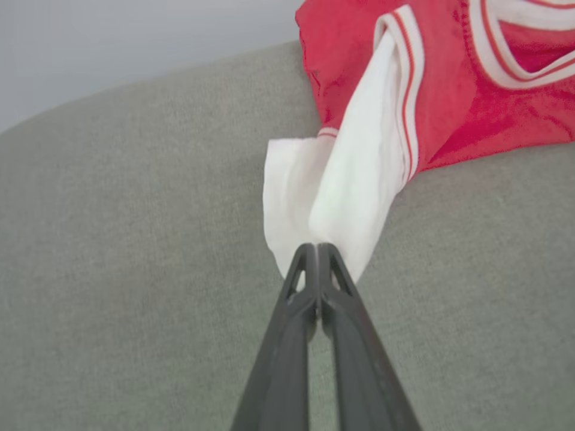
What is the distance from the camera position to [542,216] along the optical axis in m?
0.185

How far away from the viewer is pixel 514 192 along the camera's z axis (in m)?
0.193

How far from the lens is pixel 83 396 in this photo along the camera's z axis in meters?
0.199

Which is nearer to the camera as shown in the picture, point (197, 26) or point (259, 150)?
point (259, 150)

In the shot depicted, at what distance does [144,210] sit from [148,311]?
0.250 ft

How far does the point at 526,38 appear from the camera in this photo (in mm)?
165

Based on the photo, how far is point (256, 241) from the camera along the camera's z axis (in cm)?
21.3

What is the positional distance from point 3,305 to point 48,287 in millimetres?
38

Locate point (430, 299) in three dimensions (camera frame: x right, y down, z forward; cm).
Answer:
(9.2, 5.5, 18.2)

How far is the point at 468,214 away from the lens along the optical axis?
0.194 metres

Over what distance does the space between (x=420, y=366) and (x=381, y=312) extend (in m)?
0.038

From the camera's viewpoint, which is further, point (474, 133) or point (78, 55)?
point (78, 55)

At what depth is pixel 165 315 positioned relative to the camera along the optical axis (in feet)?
0.678

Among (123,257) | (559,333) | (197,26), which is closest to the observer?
(559,333)

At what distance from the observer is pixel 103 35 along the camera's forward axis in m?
0.329

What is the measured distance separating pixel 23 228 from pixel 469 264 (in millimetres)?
341

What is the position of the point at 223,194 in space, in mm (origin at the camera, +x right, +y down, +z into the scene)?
(-48, -16, 231)

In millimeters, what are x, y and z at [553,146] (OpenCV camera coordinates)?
(206, -54, 201)

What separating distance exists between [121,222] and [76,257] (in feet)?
0.132

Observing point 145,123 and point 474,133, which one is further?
point 145,123

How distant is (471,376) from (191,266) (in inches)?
7.69

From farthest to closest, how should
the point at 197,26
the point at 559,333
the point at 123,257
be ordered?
the point at 197,26, the point at 123,257, the point at 559,333

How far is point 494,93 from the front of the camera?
181 millimetres
